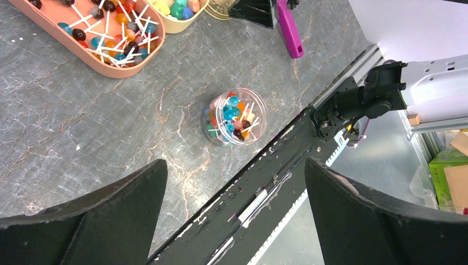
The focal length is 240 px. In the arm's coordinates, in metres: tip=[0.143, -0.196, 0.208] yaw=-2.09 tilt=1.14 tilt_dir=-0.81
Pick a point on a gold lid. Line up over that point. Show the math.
Gold lid: at (219, 12)
Spot straight below the gripper: (156, 170)
Offset right in the picture ≈ 0.089 m
Offset up in the picture ≈ 0.264 m
Picture right, in the arm's axes = (cos(yaw), sin(yaw)) = (cos(-2.09), sin(-2.09)) = (-0.496, -0.868)
Picture up, in the arm's axes = (-sin(yaw), cos(yaw)) = (0.868, -0.496)
Move = offset right × picture right + offset up × picture up = 0.089 × (-0.496, -0.868) + 0.264 × (0.868, -0.496) = (0.185, -0.208) m
Target = tip + move = (0.143, -0.196) + (0.185, -0.208) = (0.328, -0.404) m
Distance to move = √(0.185² + (-0.208)²) = 0.278 m
Lined up already (within 0.02 m)? 0.278 ≥ 0.02, so no
